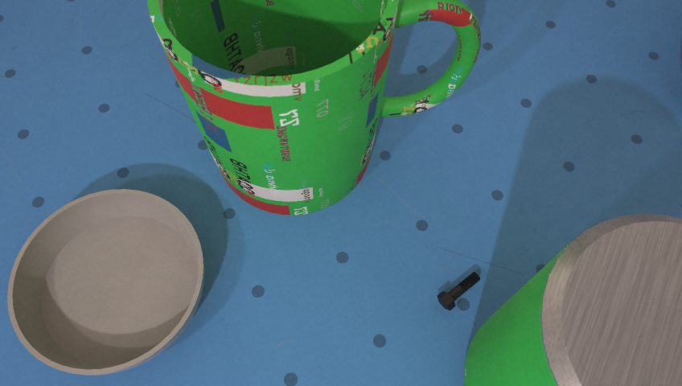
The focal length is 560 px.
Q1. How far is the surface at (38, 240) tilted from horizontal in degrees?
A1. 82°

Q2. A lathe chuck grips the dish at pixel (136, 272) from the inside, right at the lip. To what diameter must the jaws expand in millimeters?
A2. 79 mm

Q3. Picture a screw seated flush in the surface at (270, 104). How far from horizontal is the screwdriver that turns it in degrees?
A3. 0°

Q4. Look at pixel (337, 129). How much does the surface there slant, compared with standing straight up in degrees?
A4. 1°

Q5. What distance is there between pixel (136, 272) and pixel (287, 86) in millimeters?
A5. 134 mm

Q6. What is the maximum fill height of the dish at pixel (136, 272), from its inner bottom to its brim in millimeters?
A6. 17 mm

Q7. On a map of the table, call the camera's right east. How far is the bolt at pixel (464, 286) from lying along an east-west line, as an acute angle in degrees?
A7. 38°

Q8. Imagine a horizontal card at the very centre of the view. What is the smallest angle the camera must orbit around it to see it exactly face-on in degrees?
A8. 26°

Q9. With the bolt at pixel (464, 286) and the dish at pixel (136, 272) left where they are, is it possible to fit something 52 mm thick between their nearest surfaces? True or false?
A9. true

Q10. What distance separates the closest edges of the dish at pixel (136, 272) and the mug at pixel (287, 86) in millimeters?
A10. 27 mm

